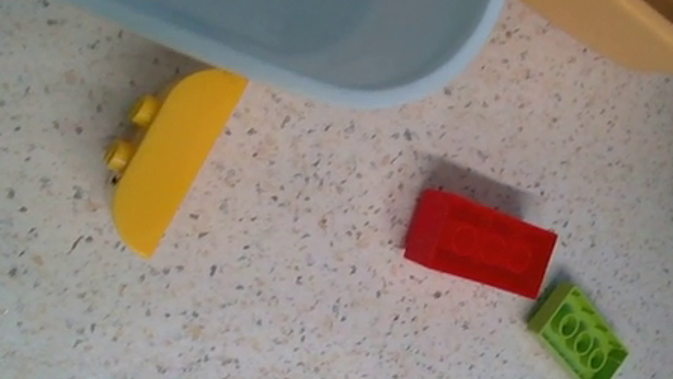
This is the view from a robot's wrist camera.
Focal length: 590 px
To slide the green lego at (x=571, y=328) away from the centre of the photo, which side of it should you push on, right or left?
Options: left | right
left
If I flick the green lego at (x=571, y=328) sideways toward whichever left-or-right border of the image is closest, does it go right or left?
Options: right | left
right
Were the small red plastic brick at (x=457, y=237) exchanged with an item placed at the very middle of the picture, in which direction, left or right, would the item be carried?
Options: right | left
right
